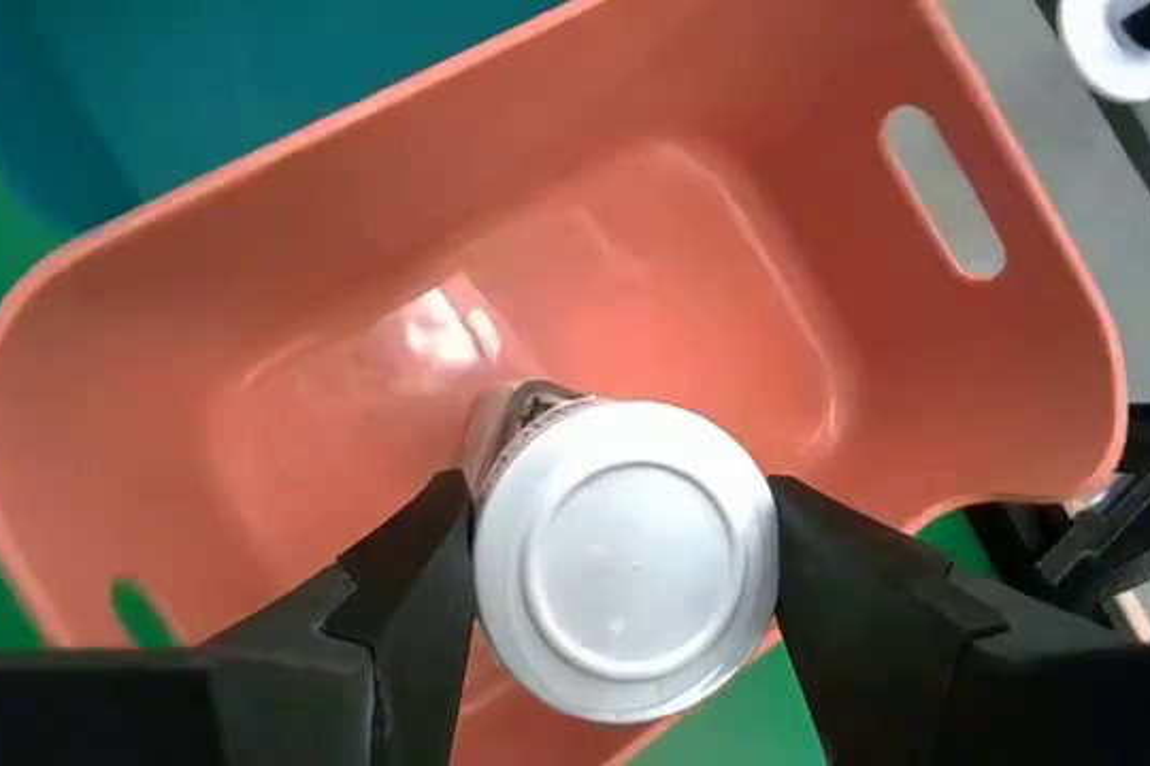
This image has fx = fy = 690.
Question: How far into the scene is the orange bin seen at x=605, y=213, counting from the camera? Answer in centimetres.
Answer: Roughly 21.0 centimetres from the viewpoint.

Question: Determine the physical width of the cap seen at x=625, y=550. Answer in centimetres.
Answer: My estimate is 4.1 centimetres.

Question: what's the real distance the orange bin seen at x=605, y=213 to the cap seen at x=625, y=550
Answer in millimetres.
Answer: It comes to 140 millimetres.

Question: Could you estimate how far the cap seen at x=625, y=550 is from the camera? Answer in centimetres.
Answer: 9.1 centimetres, roughly.

